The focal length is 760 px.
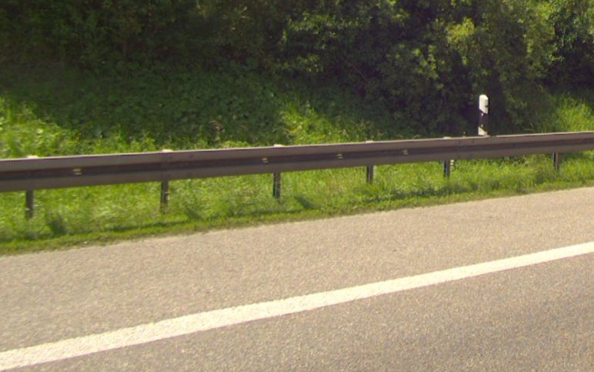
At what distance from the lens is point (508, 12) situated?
1461 cm

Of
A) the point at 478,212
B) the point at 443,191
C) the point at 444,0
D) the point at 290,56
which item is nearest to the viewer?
the point at 478,212

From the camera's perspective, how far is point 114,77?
12.8 metres

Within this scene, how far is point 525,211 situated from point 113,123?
20.4 feet

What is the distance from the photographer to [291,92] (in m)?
13.7

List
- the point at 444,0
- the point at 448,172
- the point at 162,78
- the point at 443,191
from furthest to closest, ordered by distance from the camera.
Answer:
the point at 444,0, the point at 162,78, the point at 448,172, the point at 443,191

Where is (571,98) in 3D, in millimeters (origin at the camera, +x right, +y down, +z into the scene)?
(6372, -1909, 17027)

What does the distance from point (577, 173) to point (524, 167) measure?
907 millimetres

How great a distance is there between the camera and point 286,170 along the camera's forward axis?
9.52 m

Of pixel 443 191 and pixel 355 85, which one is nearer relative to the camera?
pixel 443 191

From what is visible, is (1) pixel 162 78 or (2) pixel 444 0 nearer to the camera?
(1) pixel 162 78

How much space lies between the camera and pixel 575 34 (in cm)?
1730

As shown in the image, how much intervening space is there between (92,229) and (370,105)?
7065 millimetres

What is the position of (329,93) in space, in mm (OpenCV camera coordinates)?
(591, -1581, 13796)

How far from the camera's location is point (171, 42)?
13316 mm

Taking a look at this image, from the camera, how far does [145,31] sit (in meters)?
13.2

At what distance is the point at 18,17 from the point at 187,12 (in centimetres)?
316

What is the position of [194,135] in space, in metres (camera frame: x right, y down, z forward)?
(-1.48, -0.75, 12.03)

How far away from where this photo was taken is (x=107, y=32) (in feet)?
42.6

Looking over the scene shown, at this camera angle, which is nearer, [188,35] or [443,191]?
[443,191]

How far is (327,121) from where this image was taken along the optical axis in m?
13.2

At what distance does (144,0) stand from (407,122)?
4.99 m

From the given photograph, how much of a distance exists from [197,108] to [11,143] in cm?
272
